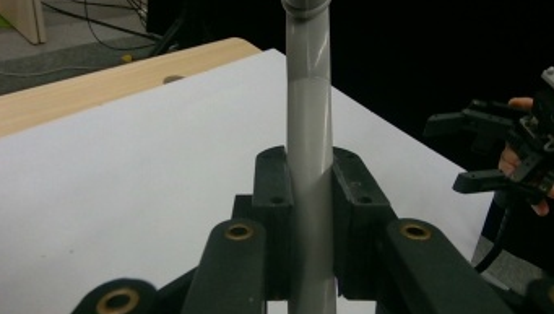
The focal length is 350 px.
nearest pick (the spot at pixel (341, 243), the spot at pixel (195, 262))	spot at pixel (341, 243)
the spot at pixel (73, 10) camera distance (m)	1.82
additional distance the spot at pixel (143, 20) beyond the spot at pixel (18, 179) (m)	1.55
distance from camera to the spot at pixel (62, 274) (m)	0.31
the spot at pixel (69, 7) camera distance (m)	1.83
